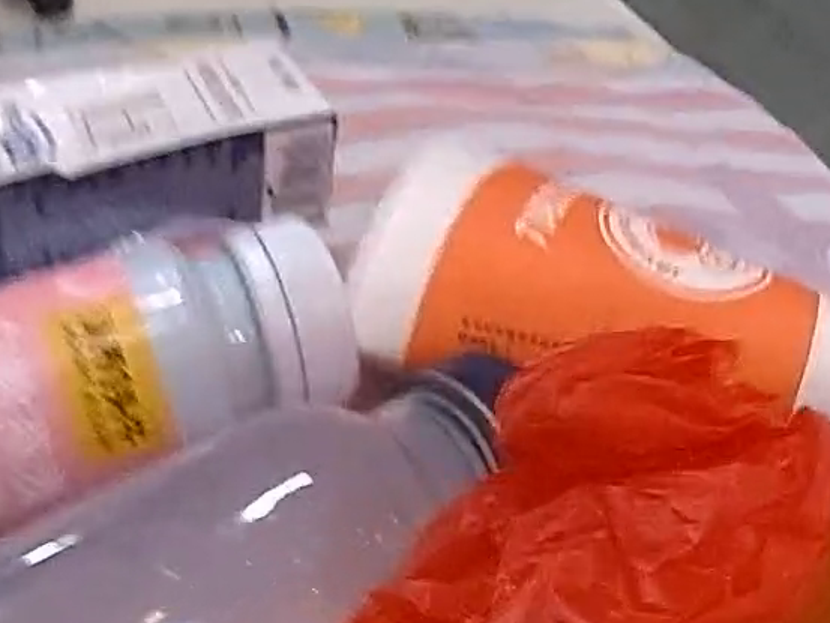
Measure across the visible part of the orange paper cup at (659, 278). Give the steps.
Physical size: about 11.4 cm
Endpoints: (358, 246), (829, 297)
Apparent size = sqrt((829 - 358)^2 + (297 - 246)^2) = 474 px
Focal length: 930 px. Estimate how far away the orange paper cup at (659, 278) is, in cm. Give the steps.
Distance = focal length * physical size / apparent size = 930 * 11.4 / 474 = 22.4 cm
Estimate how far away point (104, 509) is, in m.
0.139
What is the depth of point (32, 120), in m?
0.222
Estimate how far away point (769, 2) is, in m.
0.812
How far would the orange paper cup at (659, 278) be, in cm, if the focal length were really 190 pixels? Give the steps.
Distance = focal length * physical size / apparent size = 190 * 11.4 / 474 = 4.6 cm
